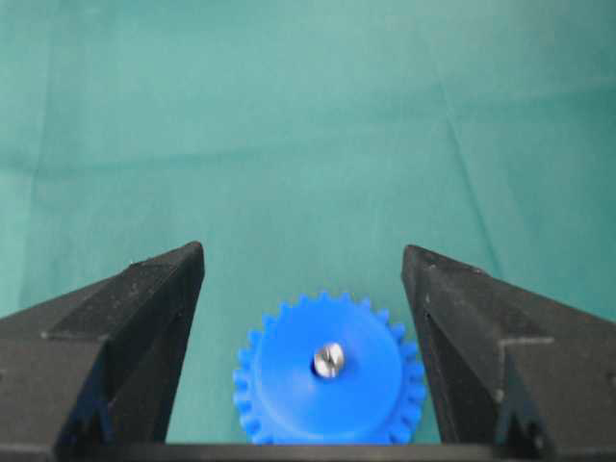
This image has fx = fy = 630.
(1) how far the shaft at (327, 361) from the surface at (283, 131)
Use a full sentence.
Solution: The shaft at (327, 361) and the surface at (283, 131) sit about 171 millimetres from each other.
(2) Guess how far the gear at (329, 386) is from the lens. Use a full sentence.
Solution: In this image, the depth of the gear at (329, 386) is roughly 241 millimetres.
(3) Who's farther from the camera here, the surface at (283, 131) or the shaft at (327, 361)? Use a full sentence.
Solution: Looking at the surface at (283, 131) and the shaft at (327, 361), the one further back is the surface at (283, 131).
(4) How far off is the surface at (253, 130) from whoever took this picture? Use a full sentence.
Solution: From the viewpoint of this photo, the surface at (253, 130) is 370 millimetres away.
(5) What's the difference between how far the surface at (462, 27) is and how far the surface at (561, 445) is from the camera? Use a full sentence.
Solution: The distance from the camera to the surface at (462, 27) exceeds that to the surface at (561, 445) by 323 millimetres.
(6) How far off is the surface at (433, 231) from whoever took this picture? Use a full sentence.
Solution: In this image, the depth of the surface at (433, 231) is roughly 326 millimetres.
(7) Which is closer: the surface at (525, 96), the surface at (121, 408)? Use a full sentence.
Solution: Comparing the surface at (525, 96) with the surface at (121, 408), the nearer to the camera is the surface at (121, 408).
